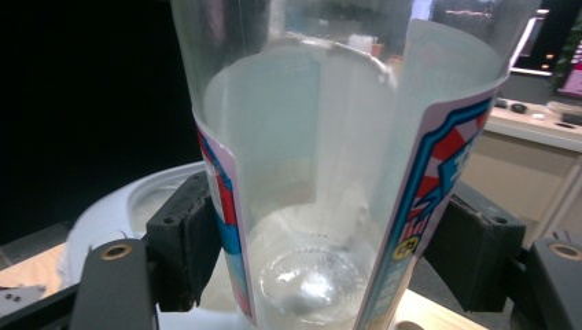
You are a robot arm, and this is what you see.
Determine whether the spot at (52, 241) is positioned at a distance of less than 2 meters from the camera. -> Yep
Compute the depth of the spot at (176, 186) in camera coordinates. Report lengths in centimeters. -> 27.7
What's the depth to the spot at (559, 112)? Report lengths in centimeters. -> 146.4
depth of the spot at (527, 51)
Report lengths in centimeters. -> 147.8
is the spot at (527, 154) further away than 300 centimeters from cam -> Nope
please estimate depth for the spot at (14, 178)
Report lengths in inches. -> 40.6
